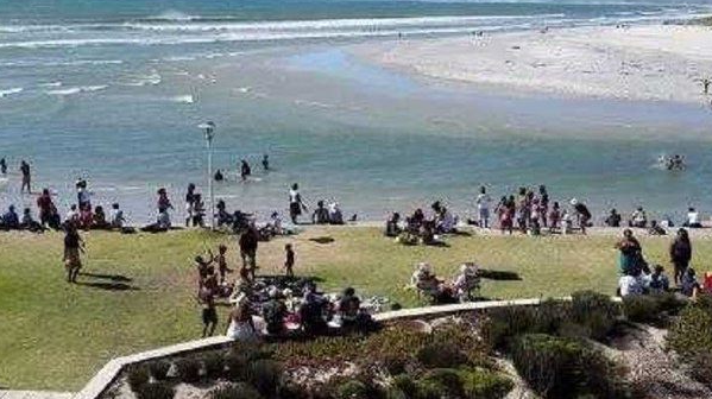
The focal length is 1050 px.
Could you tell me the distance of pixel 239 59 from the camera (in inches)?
3016

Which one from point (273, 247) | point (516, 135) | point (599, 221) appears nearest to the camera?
point (273, 247)

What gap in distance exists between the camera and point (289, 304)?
56.2 feet

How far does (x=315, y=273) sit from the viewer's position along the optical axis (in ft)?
67.5

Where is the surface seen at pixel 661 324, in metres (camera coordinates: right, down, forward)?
(4.70, 1.93, 16.05)

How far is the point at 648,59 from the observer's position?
75558 mm

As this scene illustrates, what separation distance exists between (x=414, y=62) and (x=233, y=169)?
38.6 m

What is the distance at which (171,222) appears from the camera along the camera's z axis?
28.8 meters

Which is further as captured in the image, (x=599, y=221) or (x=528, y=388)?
(x=599, y=221)

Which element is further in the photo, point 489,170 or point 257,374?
point 489,170

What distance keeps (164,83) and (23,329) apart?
46101 mm

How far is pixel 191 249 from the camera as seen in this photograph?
22124 mm

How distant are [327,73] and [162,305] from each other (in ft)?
162

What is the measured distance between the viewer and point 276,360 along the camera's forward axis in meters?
14.4

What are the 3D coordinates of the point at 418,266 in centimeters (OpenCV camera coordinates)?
(119, 126, 1969)

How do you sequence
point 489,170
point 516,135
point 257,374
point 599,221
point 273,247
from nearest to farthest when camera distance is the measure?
point 257,374 → point 273,247 → point 599,221 → point 489,170 → point 516,135

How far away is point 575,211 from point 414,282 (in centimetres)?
1105

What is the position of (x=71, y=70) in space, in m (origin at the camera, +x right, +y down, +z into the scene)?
(-18.84, -8.56, 69.51)

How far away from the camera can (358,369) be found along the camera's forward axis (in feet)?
46.8

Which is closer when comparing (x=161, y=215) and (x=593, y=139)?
(x=161, y=215)

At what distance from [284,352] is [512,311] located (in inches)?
136

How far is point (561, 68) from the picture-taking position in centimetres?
6897

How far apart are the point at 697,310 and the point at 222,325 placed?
7.57 metres
